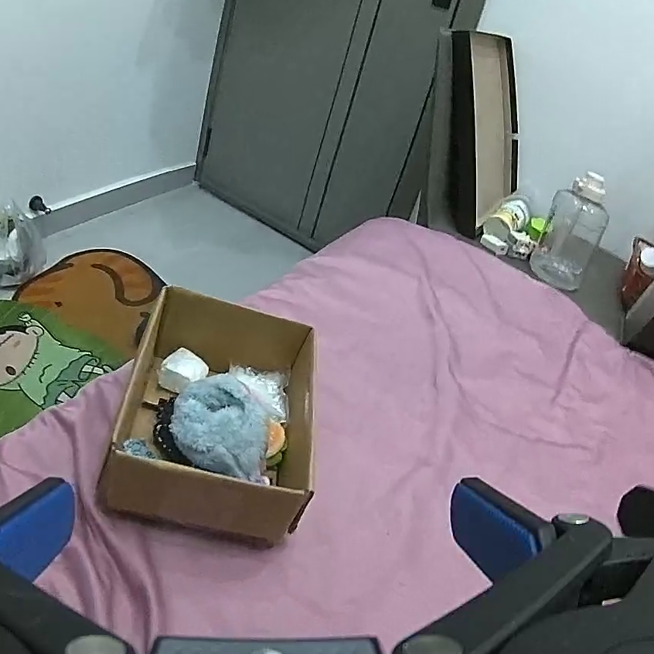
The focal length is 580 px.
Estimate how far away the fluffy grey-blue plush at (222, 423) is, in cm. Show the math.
Physical size ≈ 8.1 cm
Edges: (172, 414), (268, 433)
Size in the image = √((268 − 172)² + (433 − 414)²) = 98 px
Distance from the camera = focal length × physical size / size in the image = 580 × 8.1 / 98 = 47.9 cm
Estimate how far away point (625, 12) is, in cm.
94.0
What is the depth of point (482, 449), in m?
0.599
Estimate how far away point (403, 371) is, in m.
0.681
